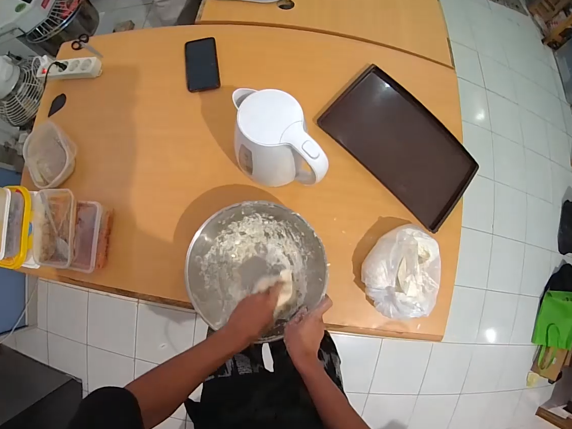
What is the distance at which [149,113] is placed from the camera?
0.679m

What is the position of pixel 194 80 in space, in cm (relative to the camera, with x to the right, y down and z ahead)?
(-20.8, -33.3, 68.7)

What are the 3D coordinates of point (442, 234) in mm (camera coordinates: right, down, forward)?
(371, 35, 670)

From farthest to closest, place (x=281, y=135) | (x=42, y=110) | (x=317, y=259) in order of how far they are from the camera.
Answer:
(x=42, y=110) → (x=317, y=259) → (x=281, y=135)

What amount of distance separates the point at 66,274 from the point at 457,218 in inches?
38.33

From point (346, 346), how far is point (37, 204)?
1354 millimetres

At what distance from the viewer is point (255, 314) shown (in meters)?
0.527

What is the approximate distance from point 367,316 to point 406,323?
106 millimetres

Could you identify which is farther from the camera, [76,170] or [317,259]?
[76,170]

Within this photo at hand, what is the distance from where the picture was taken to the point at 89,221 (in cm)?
58.0

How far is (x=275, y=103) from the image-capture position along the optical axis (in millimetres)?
484

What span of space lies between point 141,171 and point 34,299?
125.6 centimetres

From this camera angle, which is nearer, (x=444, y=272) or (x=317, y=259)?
(x=317, y=259)

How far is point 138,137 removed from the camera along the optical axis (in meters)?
0.677

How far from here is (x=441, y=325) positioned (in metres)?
0.676

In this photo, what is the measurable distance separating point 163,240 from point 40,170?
15.04 inches

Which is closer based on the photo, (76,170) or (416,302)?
(416,302)

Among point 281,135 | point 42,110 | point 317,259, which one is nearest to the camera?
point 281,135

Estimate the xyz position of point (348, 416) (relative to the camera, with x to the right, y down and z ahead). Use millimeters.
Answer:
(105, 293, 389)

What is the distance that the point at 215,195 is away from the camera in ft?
2.245

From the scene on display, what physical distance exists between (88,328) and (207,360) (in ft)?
4.237

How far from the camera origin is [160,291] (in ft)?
2.105

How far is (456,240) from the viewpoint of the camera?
0.676m
